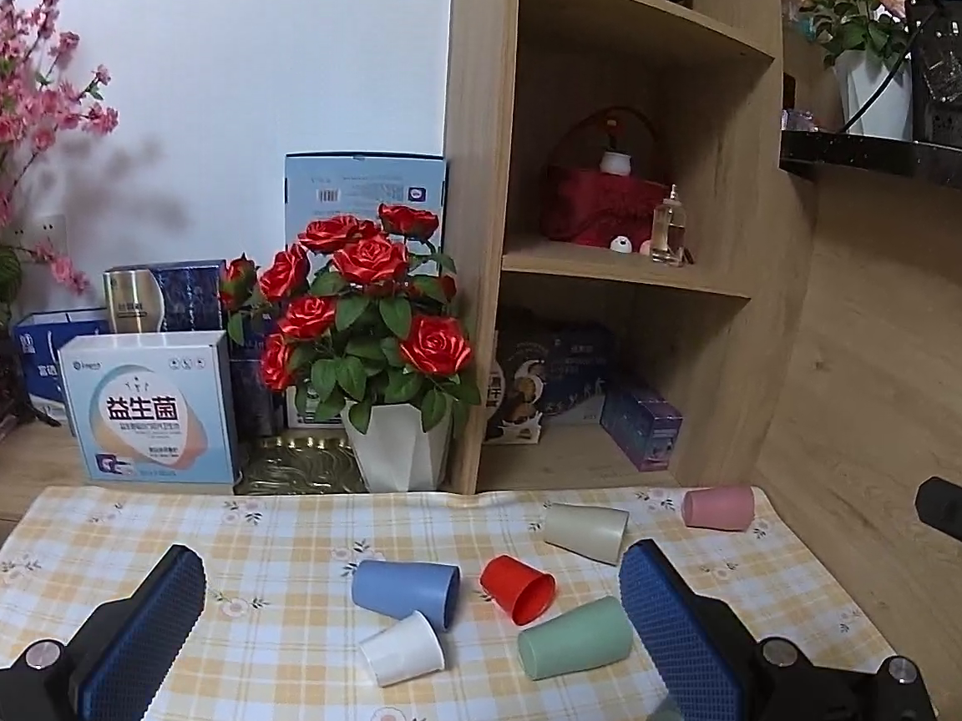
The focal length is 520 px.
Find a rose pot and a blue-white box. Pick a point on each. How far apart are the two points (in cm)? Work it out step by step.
Rose pot: pixel (401, 456), depth ≈ 71.1 cm
Blue-white box: pixel (150, 399), depth ≈ 72.0 cm
Difference in the image plane ≈ 39.3 cm
Depth difference = 72.0 − 71.1 = 0.9 cm
Total distance = √(difference in the image plane² + depth difference²) = √(39.3² + 0.9²) = 39.3 cm
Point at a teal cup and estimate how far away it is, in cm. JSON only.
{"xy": [590, 637], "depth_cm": 44.5}
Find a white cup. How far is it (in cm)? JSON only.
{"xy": [405, 652], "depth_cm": 43.8}
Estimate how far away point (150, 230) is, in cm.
88.5
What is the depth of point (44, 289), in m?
0.897
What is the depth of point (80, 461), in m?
0.808
